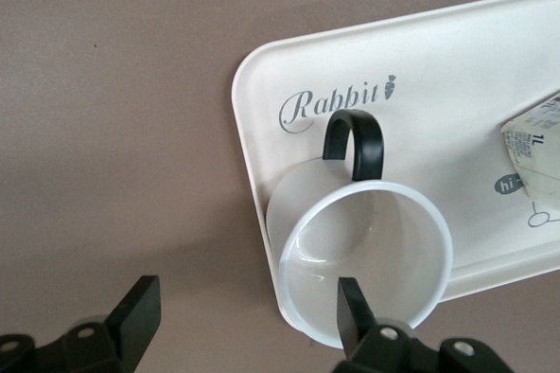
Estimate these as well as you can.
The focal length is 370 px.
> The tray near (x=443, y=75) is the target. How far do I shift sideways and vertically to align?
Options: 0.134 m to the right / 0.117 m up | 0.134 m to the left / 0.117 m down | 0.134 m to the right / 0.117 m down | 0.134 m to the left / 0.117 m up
0.134 m to the right / 0.117 m up
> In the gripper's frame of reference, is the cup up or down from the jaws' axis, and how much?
0.009 m up
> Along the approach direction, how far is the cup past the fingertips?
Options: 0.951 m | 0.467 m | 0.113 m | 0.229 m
0.113 m
